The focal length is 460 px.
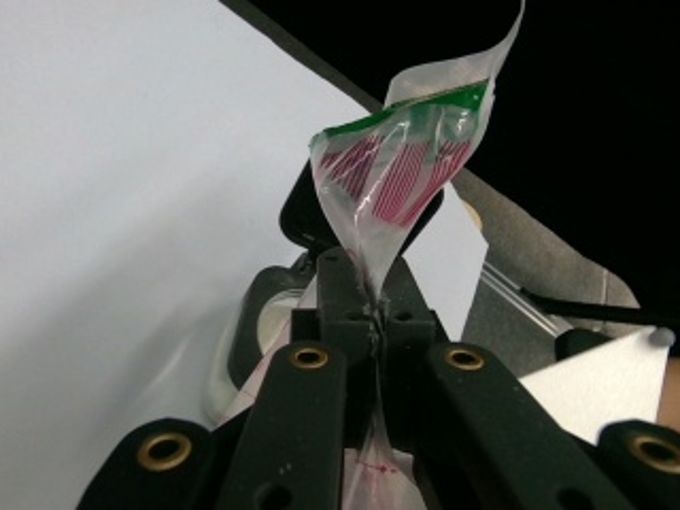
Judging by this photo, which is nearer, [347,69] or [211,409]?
[211,409]

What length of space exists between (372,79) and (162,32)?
984 mm

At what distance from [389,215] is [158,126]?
1.085 ft

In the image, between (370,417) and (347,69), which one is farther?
(347,69)

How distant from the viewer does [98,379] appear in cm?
26.4

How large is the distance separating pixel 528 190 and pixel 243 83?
3.754 ft

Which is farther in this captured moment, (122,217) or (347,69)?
(347,69)

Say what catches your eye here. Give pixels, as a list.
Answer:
- film [398, 173]

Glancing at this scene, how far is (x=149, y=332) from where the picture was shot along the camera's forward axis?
0.292 metres

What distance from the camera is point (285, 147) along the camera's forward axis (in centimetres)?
43.3

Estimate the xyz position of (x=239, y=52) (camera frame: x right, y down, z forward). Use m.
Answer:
(-0.105, -0.212, 0.474)

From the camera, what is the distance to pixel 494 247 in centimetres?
150.3

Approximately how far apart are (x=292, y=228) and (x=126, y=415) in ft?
0.478

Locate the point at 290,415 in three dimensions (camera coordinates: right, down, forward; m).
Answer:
(-0.007, 0.021, 0.060)

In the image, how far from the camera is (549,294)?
151.4 centimetres

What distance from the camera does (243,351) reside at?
0.226 m

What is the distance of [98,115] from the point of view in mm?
359

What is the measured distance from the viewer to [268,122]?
0.441 m
